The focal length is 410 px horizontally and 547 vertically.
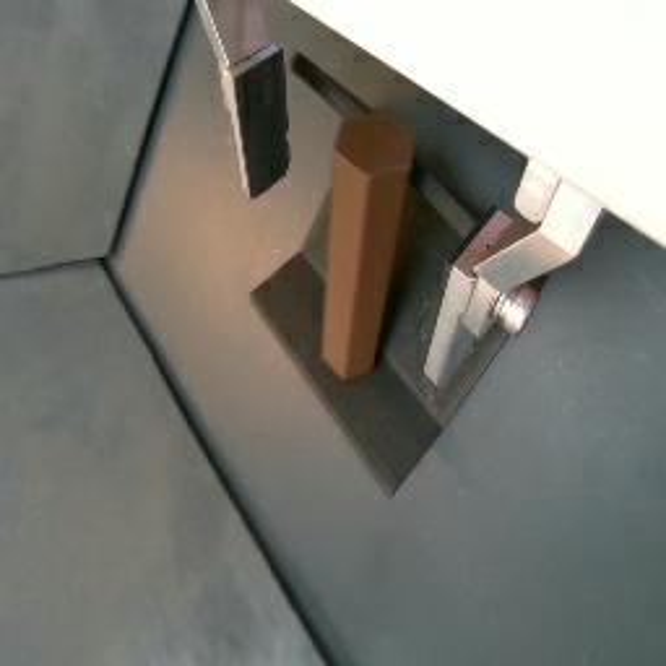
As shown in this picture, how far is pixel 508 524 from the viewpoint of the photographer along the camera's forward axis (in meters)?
0.211

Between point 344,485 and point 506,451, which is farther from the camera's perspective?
point 344,485

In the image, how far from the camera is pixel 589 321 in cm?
18.6

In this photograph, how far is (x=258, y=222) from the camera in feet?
0.933

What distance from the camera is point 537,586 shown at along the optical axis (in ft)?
0.674

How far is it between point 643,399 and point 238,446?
0.251 m

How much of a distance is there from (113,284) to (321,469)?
247 mm

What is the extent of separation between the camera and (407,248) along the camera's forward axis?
22.2cm

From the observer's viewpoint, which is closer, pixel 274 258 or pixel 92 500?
pixel 274 258

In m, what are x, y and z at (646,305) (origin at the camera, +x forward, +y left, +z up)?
(0.174, -0.139, 0.009)

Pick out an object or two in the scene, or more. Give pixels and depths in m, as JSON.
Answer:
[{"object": "peg", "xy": [362, 240], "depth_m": 0.161}, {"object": "fixture", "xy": [394, 417], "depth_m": 0.220}]

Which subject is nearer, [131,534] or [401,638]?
[401,638]

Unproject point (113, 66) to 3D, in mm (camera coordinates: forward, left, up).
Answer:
(311, 164, 155)

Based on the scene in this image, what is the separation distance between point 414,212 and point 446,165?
0.025 metres

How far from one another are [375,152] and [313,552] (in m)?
0.211

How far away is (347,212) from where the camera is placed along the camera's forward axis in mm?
159

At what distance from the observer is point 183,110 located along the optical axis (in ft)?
1.036

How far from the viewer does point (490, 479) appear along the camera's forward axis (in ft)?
0.702
